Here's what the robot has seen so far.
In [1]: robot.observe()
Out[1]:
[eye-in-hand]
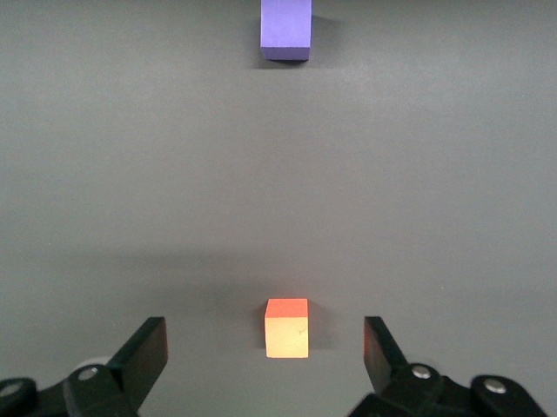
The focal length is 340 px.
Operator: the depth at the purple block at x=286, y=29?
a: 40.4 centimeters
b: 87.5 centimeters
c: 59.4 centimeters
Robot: a: 40.4 centimeters
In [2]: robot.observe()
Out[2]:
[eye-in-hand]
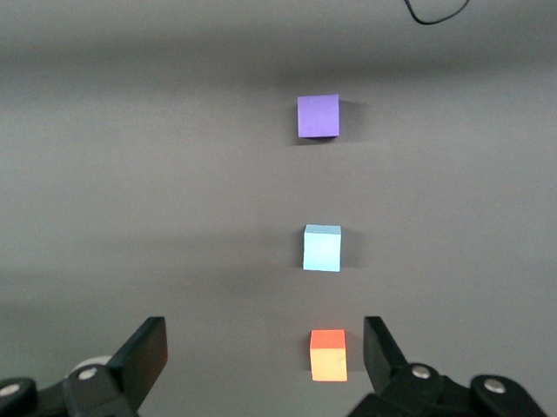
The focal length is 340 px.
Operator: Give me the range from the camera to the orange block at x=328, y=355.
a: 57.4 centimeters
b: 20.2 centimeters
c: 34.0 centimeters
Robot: a: 57.4 centimeters
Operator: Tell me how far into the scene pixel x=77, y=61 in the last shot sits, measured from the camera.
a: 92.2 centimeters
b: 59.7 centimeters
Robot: b: 59.7 centimeters
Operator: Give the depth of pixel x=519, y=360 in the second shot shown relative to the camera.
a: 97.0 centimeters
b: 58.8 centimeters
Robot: b: 58.8 centimeters
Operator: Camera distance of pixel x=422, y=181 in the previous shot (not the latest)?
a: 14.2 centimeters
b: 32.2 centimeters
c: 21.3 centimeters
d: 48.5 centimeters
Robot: d: 48.5 centimeters
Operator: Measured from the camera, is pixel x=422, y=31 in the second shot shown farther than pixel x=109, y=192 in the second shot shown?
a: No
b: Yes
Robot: a: No
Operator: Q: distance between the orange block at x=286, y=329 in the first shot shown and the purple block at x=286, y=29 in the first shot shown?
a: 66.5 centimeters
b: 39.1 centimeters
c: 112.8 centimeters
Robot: b: 39.1 centimeters
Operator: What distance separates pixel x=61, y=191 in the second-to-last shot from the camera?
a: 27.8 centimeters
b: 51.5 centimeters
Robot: b: 51.5 centimeters
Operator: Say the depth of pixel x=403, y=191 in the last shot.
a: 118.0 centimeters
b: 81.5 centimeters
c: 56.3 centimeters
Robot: c: 56.3 centimeters
